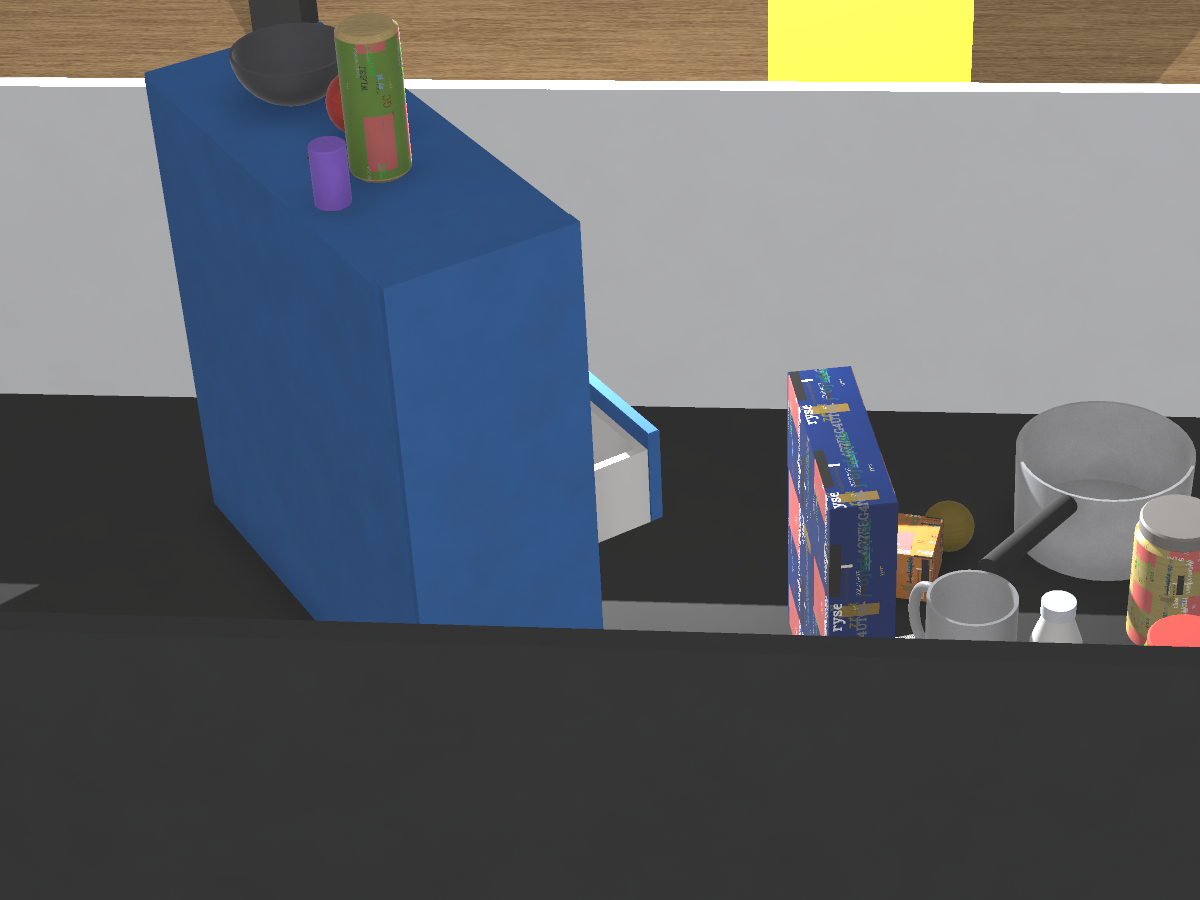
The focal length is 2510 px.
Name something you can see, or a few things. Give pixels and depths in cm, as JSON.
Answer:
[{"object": "pot", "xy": [1095, 468], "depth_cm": 251.1}, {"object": "bowl", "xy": [286, 62], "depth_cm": 226.9}]

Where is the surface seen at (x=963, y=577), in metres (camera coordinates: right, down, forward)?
(0.323, 0.113, 2.226)

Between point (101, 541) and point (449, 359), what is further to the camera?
point (101, 541)

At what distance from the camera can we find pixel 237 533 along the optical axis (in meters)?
2.515

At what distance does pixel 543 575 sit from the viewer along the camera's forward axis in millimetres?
2198

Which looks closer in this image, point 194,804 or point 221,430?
point 194,804

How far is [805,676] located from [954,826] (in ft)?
0.521

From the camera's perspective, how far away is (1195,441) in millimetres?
2572

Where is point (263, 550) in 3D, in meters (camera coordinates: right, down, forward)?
(-0.331, 0.099, 2.465)

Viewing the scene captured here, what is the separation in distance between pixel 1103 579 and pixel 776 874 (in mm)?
795

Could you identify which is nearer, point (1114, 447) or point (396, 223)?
point (396, 223)

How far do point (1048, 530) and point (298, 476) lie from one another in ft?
2.259

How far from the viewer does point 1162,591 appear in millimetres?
2246

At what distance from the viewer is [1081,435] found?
2490 mm

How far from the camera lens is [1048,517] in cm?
230.3

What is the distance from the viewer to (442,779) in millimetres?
1680

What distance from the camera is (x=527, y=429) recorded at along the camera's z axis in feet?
6.914

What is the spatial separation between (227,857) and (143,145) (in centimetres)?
109.1
